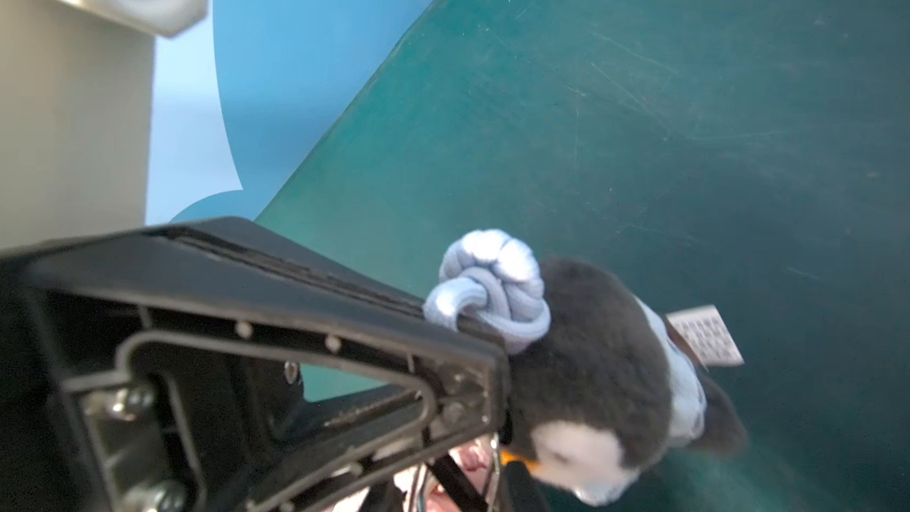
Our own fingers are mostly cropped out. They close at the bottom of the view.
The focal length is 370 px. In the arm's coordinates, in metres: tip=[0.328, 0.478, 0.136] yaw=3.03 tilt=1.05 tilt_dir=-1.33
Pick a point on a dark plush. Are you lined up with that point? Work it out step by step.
Dark plush: at (595, 366)
Going straight down, the gripper lands at: (439, 495)
Offset right in the image ~ 0.042 m
Offset up in the image ~ 0.027 m
Image right, in the arm's axes = (cos(yaw), sin(yaw)) = (cos(3.03), sin(3.03)) = (-0.994, 0.111)
Image up, in the arm's axes = (-sin(yaw), cos(yaw)) = (-0.111, -0.994)
Move = offset right * image right + offset up * image up = 0.042 * (-0.994, 0.111) + 0.027 * (-0.111, -0.994) = (-0.045, -0.022) m
Target = tip + move = (0.328, 0.478) + (-0.045, -0.022) = (0.283, 0.456) m
Distance to move = sqrt((-0.045)**2 + (-0.022)**2) = 0.050 m
Lined up (within 0.02 m)? 0.050 >= 0.02, so no
